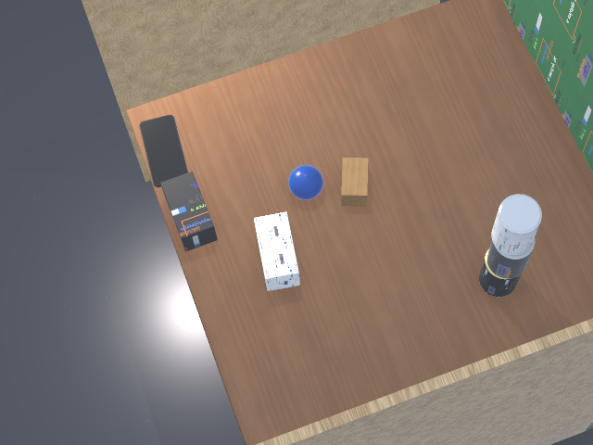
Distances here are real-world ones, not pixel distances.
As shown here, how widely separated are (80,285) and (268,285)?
113.9cm

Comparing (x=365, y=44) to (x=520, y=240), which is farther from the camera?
(x=365, y=44)

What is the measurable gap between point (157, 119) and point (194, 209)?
0.842ft

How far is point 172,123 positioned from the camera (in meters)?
2.52

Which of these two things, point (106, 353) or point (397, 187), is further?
point (106, 353)

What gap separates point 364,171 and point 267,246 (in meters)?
0.25

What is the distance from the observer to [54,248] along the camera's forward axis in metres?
3.39

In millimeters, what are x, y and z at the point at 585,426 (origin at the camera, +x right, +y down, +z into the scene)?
(731, 518, 3081)

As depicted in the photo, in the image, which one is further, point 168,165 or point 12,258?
point 12,258

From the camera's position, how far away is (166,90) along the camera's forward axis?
305.2 centimetres

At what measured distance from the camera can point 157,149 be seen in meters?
2.50

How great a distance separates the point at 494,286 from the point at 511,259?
0.16 meters

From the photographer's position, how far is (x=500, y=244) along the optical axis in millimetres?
2136

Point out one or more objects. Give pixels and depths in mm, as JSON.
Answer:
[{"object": "box", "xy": [189, 211], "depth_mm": 2373}]

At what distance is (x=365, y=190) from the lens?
2399mm

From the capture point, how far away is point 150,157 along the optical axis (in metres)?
2.49

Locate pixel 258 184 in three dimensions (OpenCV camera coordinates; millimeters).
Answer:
(-78, -78, 2471)

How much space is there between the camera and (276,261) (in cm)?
232.8
